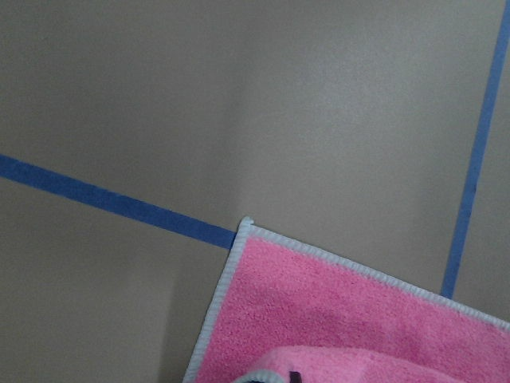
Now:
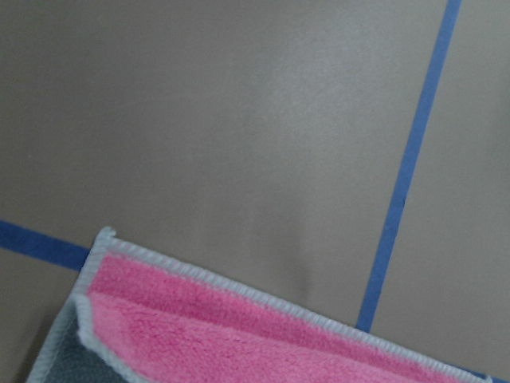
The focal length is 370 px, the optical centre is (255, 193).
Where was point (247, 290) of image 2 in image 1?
[353, 264]
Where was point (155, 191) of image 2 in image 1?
[280, 187]
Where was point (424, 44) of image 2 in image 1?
[485, 51]
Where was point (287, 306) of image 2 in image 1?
[384, 277]
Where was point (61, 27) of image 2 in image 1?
[207, 63]
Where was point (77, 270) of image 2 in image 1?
[228, 250]
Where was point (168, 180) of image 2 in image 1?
[289, 178]
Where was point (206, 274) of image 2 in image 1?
[321, 252]
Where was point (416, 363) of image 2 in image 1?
[491, 324]
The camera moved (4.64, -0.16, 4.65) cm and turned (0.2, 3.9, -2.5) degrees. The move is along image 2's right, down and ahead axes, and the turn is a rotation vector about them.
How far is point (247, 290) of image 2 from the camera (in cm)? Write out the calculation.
In image 1: (353, 264)
Lens distortion: small
Corrected for the turn = (353, 264) rotated by (-0.2, -3.9, 2.5) degrees = (323, 268)
Shift in x = 323 − 247 = 76 px
Pixels from centre = 323 − 255 = 68 px
Depth = (focal length × move right − pixels from centre × move ahead) ÷ shift = (370 × 4.64 − 68 × 4.65) ÷ 76 = (1716.8 − 316.2) ÷ 76 = 1400.6 ÷ 76 = 18.4 cm
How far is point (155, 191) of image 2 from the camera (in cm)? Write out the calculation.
In image 1: (280, 187)
Lens distortion: small
Corrected for the turn = (280, 187) rotated by (-0.2, -3.9, 2.5) degrees = (255, 189)
Shift in x = 255 − 155 = 100 px
Pixels from centre = 255 − 255 = 0 px
Depth = (focal length × move right − pixels from centre × move ahead) ÷ shift = (370 × 4.64 − 0 × 4.65) ÷ 100 = (1716.8 − 0) ÷ 100 = 1716.8 ÷ 100 = 17.2 cm
